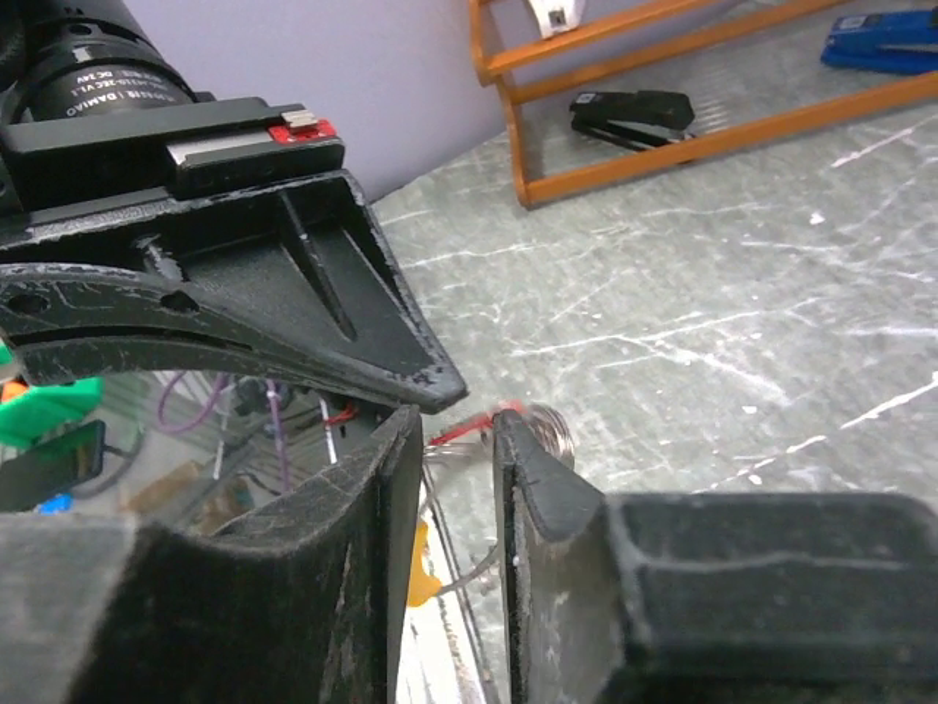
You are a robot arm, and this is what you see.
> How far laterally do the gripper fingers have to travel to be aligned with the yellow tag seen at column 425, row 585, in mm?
45 left
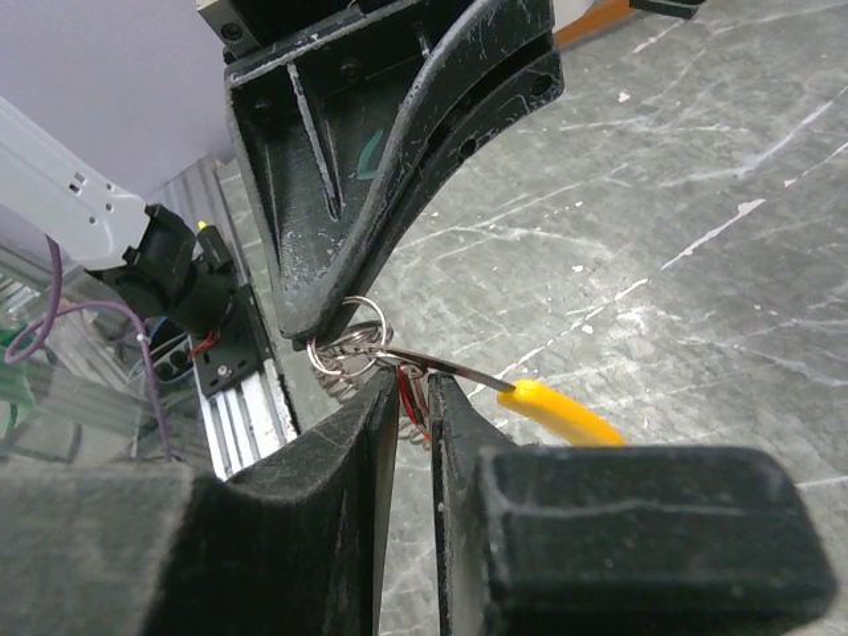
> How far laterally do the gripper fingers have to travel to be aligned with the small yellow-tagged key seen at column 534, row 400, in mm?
30 right
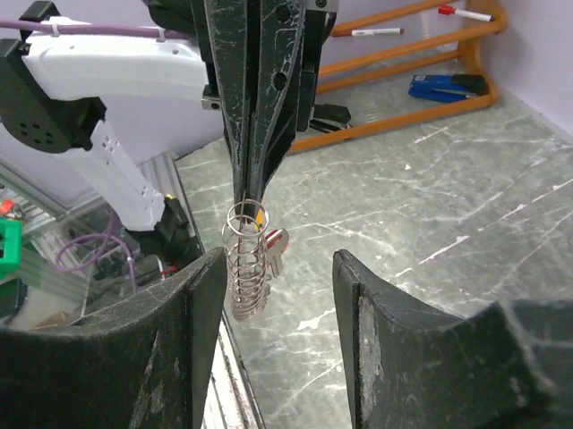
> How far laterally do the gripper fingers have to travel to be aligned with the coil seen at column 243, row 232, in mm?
24 left
